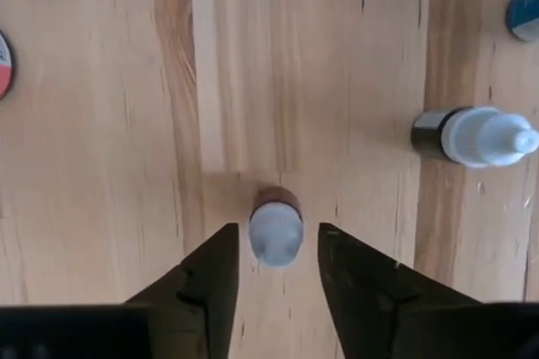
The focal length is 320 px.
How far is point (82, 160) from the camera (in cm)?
13.7
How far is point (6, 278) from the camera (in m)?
0.155
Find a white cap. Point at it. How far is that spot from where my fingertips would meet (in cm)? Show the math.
Where the fingertips would meet: pixel (282, 234), depth ≈ 10.9 cm
White cap: pixel (488, 138), depth ≈ 8.6 cm
Ahead = object depth − fingertip depth = 8.6 − 10.9 = -2.3 cm
Right of the fingertips ≈ 5.3 cm
Down from the fingertips ≈ -3.0 cm
Total distance = √(ahead² + right² + down²) = √((-2.3)² + 5.3² + (-3.0)²) = 6.5 cm
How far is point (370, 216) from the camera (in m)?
0.133
